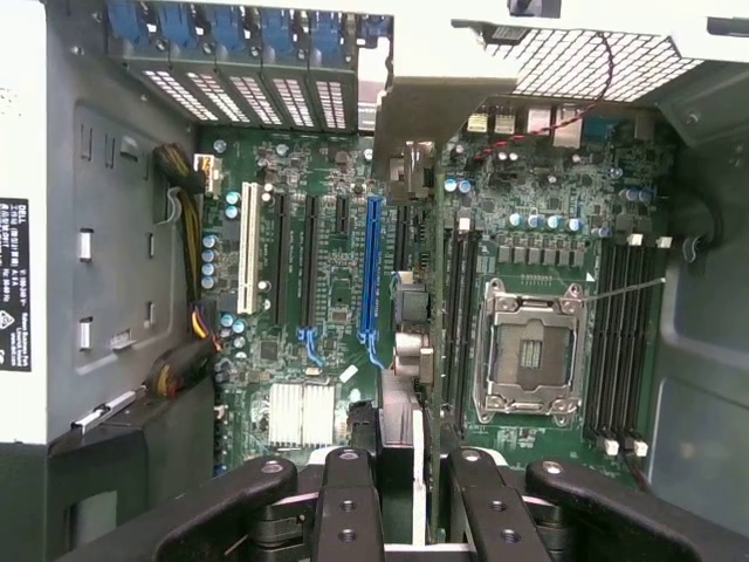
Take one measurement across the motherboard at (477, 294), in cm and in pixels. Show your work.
True size: about 31.8 cm
Opposite edges: (202, 288), (659, 298)
Size in the image = sqrt((659 - 202)^2 + (298 - 288)^2) = 457 px
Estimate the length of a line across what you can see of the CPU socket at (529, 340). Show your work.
True size: about 8.4 cm
Opposite edges: (525, 414), (533, 295)
Size in the image = sqrt((533 - 525)^2 + (414 - 295)^2) = 119 px
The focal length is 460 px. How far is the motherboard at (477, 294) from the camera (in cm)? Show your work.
Distance from the camera = focal length * true size / size in the image = 460 * 31.8 / 457 = 32.0 cm
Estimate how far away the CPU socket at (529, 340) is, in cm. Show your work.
Distance from the camera = focal length * true size / size in the image = 460 * 8.4 / 119 = 32.5 cm
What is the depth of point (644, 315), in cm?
32.2
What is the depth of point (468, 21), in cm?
16.2
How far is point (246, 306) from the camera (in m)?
0.304
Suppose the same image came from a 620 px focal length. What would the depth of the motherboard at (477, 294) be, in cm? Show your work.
Distance from the camera = focal length * true size / size in the image = 620 * 31.8 / 457 = 43.1 cm
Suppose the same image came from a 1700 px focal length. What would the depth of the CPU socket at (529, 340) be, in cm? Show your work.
Distance from the camera = focal length * true size / size in the image = 1700 * 8.4 / 119 = 120.0 cm
